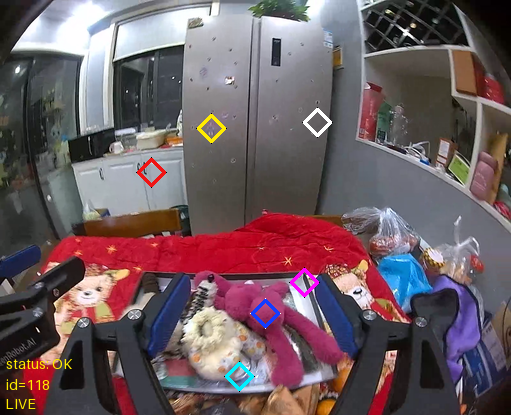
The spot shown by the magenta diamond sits 34.1 centimeters from the camera.
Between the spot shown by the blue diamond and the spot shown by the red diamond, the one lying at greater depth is the spot shown by the red diamond.
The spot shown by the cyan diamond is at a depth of 19.9 centimeters.
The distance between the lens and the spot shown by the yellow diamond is 101.2 centimeters.
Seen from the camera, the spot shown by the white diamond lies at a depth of 103.7 centimeters.
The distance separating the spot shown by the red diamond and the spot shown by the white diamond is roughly 133.6 centimeters.
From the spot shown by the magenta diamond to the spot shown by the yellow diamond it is 98.2 centimeters.
